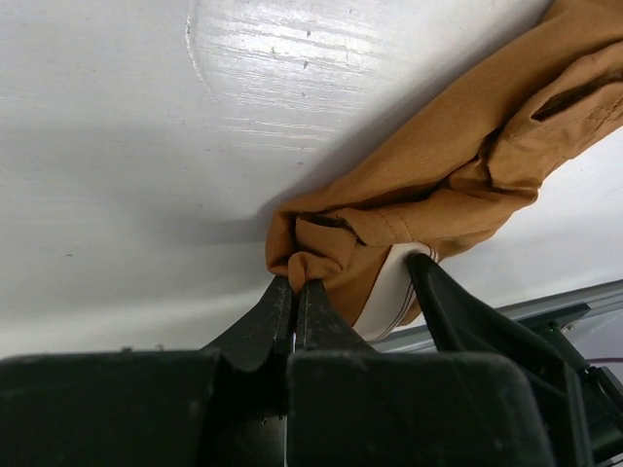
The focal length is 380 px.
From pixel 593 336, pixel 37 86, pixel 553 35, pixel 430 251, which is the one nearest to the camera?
pixel 37 86

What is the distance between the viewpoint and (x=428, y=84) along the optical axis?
0.126m

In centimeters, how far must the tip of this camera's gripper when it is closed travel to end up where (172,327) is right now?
6.8

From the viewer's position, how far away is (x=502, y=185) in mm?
145

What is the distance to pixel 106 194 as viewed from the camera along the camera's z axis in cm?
11.1

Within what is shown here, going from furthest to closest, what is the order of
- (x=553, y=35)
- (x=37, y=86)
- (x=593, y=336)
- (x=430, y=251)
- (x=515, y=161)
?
1. (x=593, y=336)
2. (x=430, y=251)
3. (x=515, y=161)
4. (x=553, y=35)
5. (x=37, y=86)

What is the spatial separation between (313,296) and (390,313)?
0.221 feet

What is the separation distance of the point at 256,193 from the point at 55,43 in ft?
0.224

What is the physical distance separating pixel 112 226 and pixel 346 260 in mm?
78

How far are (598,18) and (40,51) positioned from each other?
0.493ft

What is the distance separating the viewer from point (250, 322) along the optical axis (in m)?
0.094

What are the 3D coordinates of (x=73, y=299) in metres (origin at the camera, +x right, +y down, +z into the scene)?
(-0.087, 0.022, 0.137)

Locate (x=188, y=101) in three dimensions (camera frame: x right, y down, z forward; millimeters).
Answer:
(-33, -36, 100)

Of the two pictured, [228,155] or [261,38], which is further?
[228,155]

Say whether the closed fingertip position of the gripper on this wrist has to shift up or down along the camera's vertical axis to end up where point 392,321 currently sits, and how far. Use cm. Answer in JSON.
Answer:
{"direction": "down", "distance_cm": 2.1}

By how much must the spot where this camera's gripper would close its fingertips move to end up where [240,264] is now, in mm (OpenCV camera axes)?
(-25, -6, 10)

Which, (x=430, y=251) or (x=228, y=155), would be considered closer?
(x=228, y=155)

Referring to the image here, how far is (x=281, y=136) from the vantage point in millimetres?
119

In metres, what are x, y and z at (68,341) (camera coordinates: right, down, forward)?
(-0.100, 0.042, 0.153)

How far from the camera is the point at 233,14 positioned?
8.8cm

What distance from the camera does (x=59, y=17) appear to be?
0.252ft

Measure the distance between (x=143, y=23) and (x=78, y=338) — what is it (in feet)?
0.417

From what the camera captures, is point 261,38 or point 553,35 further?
point 553,35

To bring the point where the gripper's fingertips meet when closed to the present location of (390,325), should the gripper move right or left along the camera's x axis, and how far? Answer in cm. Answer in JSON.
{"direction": "right", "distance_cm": 4.1}

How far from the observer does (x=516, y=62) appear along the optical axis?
0.392ft

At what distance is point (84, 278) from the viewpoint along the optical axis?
13.2 cm

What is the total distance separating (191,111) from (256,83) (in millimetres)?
19
